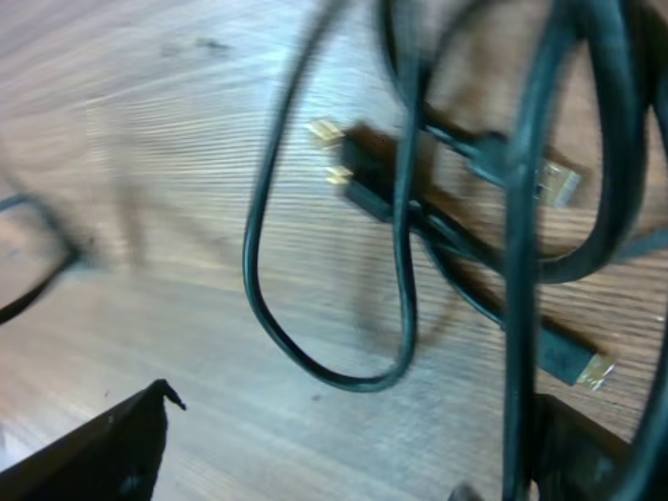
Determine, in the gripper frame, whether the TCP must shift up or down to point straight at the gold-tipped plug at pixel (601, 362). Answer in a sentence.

For pointing at the gold-tipped plug at pixel (601, 362), the required vertical shift in the gripper frame is down.

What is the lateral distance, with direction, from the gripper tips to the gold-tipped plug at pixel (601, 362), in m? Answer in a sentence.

The side-to-side move that centers the gripper on the gold-tipped plug at pixel (601, 362) is 0.081 m right.

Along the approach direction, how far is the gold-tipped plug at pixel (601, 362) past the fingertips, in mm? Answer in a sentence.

The approach-axis offset between the TCP and the gold-tipped plug at pixel (601, 362) is 44 mm.

